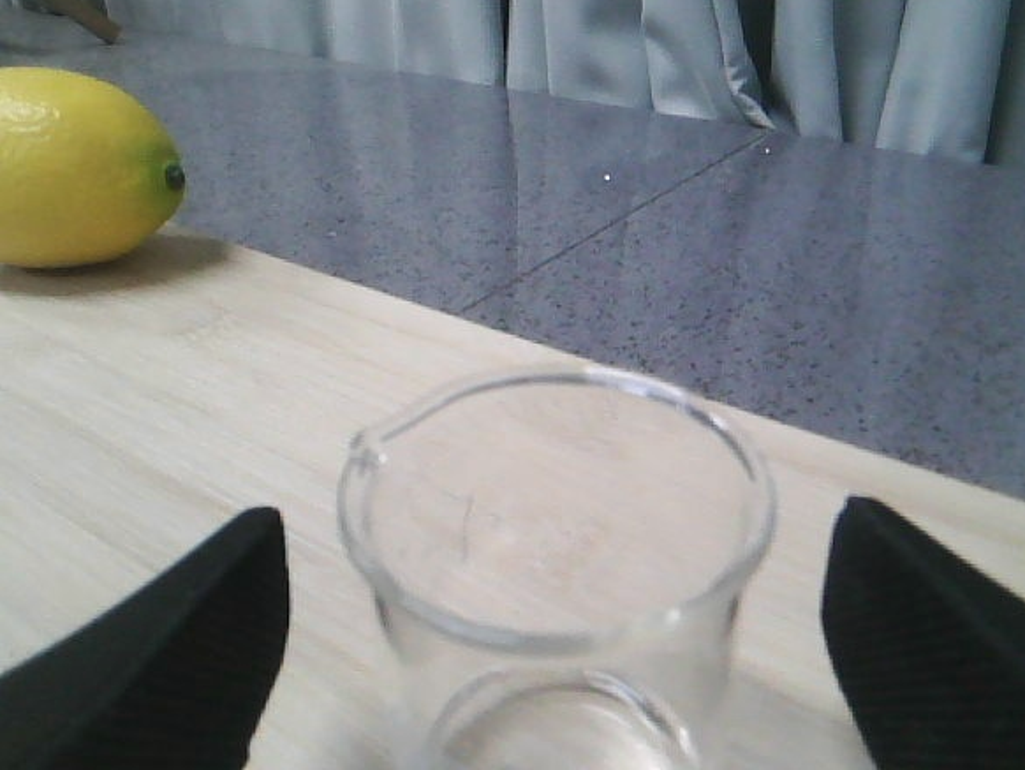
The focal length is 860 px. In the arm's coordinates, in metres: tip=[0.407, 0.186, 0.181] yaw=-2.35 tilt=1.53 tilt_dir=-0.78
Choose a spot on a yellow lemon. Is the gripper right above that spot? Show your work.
Yellow lemon: pixel (90, 166)
Spot straight below the gripper: (572, 760)
Error right in the picture ≈ -0.141 m
Error up in the picture ≈ 0.163 m
Picture right, in the arm's axes = (cos(yaw), sin(yaw)) = (cos(-2.35), sin(-2.35)) = (-0.703, -0.711)
Picture up, in the arm's axes = (-sin(yaw), cos(yaw)) = (0.711, -0.703)
Move = error right × picture right + error up × picture up = -0.141 × (-0.703, -0.711) + 0.163 × (0.711, -0.703) = (0.215, -0.014) m
Target = tip + move = (0.407, 0.186) + (0.215, -0.014) = (0.622, 0.172) m
Length of the move = √(0.215² + (-0.014)²) = 0.215 m
Lined up (within 0.02 m)? 0.215 ≥ 0.02, so no
